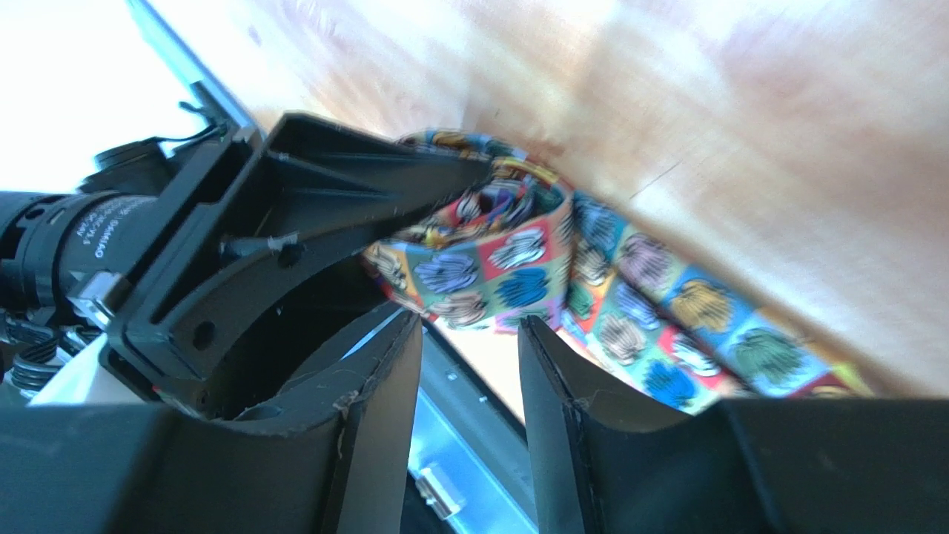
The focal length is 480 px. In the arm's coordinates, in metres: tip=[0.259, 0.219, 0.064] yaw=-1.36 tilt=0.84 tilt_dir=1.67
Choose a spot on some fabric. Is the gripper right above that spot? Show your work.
Fabric: at (525, 251)
Where the gripper would land: (526, 278)
Gap right in the image ≈ -0.003 m
Gap up in the image ≈ 0.009 m
Image right, in the arm's axes = (cos(yaw), sin(yaw)) = (cos(-1.36), sin(-1.36)) = (0.209, -0.978)
Image up, in the arm's axes = (-sin(yaw), cos(yaw)) = (0.978, 0.209)
Move = gap right × image right + gap up × image up = -0.003 × (0.209, -0.978) + 0.009 × (0.978, 0.209) = (0.008, 0.005) m
Goal = tip + move = (0.259, 0.219) + (0.008, 0.005) = (0.267, 0.224) m
Distance to move = √(0.008² + 0.005²) = 0.009 m
Lined up (within 0.02 m)? 0.009 < 0.02, so yes
